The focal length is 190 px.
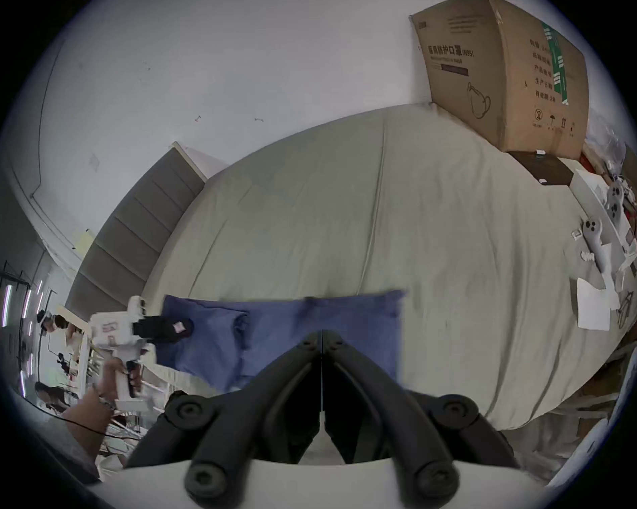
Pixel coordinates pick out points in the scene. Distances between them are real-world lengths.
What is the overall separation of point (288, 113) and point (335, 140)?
1.409 ft

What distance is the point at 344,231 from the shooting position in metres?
0.372

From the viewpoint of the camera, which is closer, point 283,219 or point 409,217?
point 409,217

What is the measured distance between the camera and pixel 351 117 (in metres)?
0.780

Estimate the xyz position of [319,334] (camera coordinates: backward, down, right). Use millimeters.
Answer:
(-102, 45, 0)

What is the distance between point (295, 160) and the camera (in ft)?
2.182

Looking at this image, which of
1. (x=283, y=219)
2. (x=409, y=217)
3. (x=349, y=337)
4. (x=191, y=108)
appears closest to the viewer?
(x=349, y=337)

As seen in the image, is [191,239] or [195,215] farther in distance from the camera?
[195,215]

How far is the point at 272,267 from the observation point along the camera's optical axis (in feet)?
1.283

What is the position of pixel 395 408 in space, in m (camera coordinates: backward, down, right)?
(-0.045, 0.049, 0.025)

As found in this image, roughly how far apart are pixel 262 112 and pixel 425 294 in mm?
1113

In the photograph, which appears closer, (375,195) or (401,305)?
(401,305)

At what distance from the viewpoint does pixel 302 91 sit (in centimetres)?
73.3

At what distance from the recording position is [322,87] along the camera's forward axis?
710mm

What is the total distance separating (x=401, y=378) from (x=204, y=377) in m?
0.346

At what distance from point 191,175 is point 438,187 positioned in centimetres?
136.4

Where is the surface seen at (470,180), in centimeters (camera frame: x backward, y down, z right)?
(-31.9, -16.7, 34.2)

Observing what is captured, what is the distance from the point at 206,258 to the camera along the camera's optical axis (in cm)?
52.3

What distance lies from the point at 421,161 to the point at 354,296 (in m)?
0.389

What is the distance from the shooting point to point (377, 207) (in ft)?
1.222

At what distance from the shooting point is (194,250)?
59.2cm

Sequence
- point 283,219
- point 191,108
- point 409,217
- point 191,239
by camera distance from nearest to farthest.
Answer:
point 409,217
point 283,219
point 191,239
point 191,108

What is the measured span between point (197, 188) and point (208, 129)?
15.77 inches
